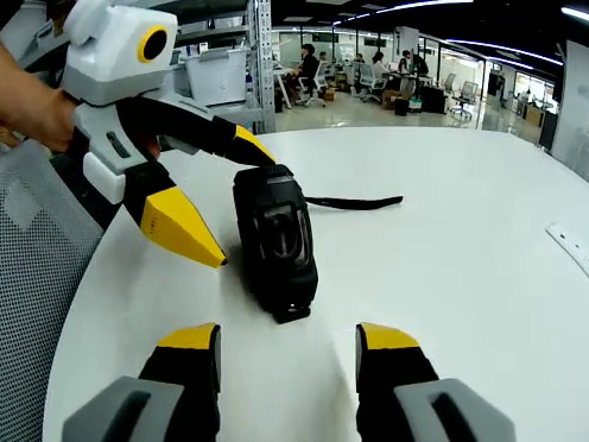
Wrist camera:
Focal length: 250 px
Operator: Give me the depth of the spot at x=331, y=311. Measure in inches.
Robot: 6.8 in.
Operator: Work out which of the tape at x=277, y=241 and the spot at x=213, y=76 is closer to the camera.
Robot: The tape at x=277, y=241.
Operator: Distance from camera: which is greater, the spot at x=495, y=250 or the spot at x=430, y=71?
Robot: The spot at x=430, y=71.
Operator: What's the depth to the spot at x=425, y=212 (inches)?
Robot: 10.6 in.
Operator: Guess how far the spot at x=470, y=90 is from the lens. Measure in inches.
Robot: 153.1 in.
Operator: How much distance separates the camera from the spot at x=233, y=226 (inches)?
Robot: 10.1 in.
